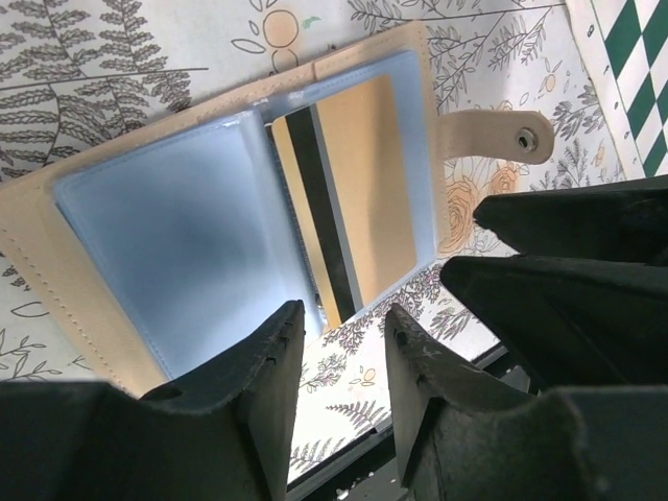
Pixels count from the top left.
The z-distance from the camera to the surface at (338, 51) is 0.16 m.
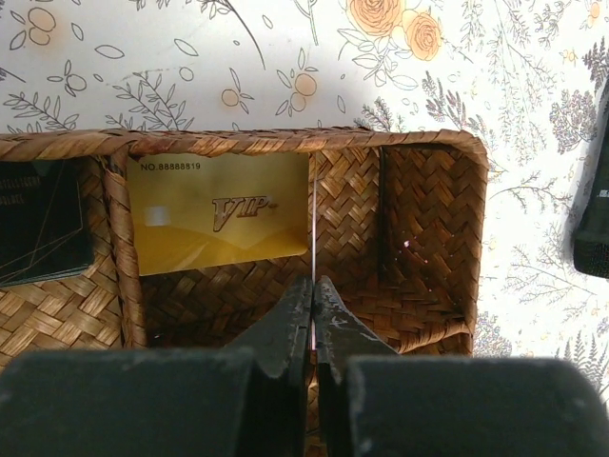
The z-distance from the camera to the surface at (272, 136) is 0.14 m.
